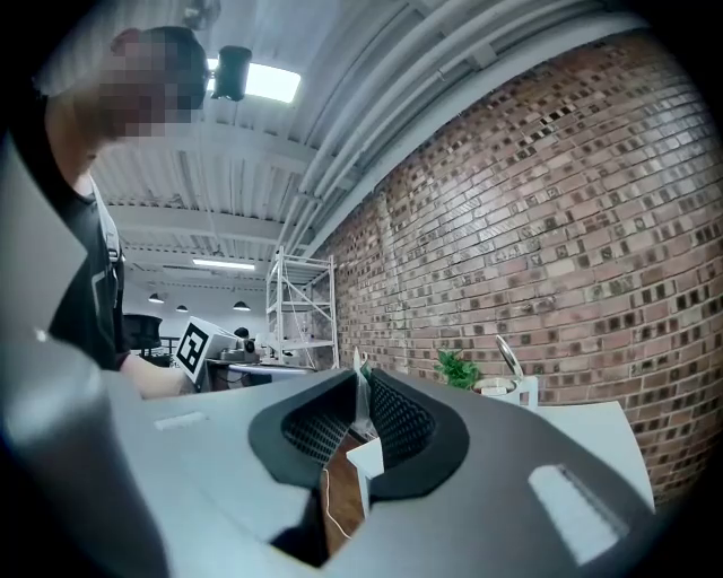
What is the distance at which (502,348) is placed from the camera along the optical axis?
34.5cm

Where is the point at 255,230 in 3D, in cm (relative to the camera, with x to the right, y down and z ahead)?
(-178.9, -95.9, 249.2)

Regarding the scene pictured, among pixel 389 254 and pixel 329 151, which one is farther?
pixel 329 151

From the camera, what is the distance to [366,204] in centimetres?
147.4

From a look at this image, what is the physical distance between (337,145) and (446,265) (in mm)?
1648

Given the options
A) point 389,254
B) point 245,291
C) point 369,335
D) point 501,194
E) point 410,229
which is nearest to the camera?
point 501,194

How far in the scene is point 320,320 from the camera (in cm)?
224.3

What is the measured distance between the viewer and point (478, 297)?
2.233 ft

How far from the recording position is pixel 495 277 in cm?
62.2

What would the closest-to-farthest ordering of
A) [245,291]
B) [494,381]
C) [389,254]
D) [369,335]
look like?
1. [494,381]
2. [389,254]
3. [369,335]
4. [245,291]

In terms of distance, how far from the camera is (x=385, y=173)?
1.257 meters

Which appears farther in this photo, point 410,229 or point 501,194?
point 410,229

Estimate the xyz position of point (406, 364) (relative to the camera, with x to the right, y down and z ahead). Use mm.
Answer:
(269, 477, 1003)

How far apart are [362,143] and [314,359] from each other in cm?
263.5

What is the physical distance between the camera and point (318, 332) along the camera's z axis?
230.0 centimetres

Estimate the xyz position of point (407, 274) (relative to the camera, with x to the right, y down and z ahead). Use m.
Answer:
(0.276, -0.084, 1.049)

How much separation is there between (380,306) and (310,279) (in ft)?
4.688

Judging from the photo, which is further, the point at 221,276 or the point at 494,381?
the point at 221,276

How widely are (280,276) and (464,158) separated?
167.1 cm

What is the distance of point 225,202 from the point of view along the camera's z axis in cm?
199.1

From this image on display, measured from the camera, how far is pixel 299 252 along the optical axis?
3.274m

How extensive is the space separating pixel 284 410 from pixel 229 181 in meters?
2.733

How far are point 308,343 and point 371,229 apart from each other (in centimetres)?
128.9
